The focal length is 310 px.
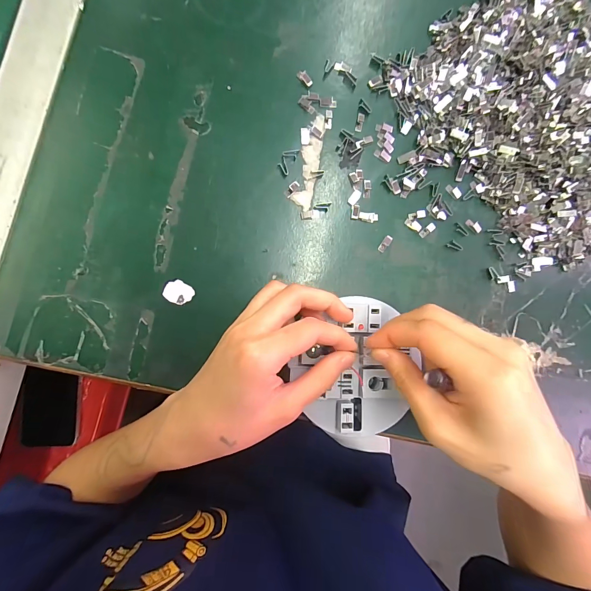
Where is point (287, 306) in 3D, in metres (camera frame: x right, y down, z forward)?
(-0.005, 0.007, 0.196)

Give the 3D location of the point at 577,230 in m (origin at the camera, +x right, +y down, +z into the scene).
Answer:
(0.243, -0.056, 0.269)

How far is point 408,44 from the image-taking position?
0.27 metres

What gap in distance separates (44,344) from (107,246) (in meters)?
0.08

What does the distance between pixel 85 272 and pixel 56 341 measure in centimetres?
5.2

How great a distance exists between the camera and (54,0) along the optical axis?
234mm

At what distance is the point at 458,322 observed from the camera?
0.17 meters

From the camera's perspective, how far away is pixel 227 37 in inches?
9.97

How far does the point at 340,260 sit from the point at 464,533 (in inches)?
22.63

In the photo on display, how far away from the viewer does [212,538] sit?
201mm

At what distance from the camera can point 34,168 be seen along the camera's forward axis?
22.3cm

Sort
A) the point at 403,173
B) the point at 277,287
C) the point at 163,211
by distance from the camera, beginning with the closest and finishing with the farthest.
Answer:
the point at 277,287, the point at 163,211, the point at 403,173

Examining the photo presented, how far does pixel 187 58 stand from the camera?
0.25 meters

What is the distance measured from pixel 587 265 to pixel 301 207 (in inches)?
10.38

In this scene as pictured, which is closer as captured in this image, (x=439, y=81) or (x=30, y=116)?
(x=30, y=116)

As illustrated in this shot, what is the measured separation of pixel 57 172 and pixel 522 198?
0.37 m

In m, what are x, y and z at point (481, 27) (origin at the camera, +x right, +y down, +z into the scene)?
(0.159, -0.229, 0.267)

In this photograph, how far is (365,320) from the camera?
23.1cm

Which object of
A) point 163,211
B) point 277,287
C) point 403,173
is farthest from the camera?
point 403,173

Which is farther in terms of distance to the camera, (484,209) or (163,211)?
(484,209)

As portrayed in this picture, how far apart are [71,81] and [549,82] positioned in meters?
0.38

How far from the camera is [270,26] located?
0.847ft
